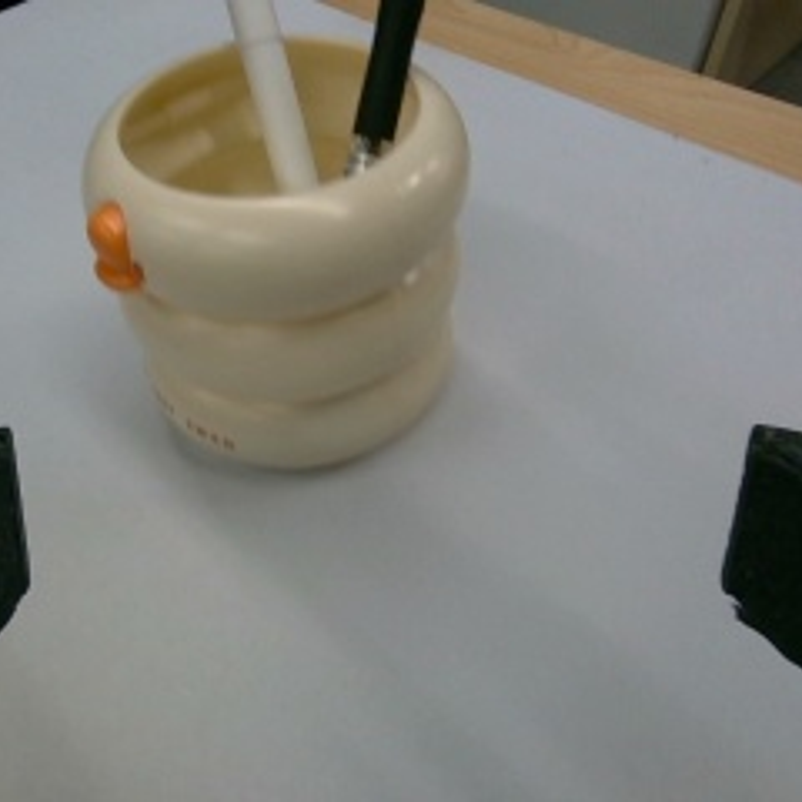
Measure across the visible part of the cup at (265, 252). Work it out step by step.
Actual size ≈ 9.6 cm
Opposite edges: (98, 252), (459, 252)
Apparent size = 459 - 98 = 361 px
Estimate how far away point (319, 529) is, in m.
0.219
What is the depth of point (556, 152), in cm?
33.3
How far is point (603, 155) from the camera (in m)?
0.327
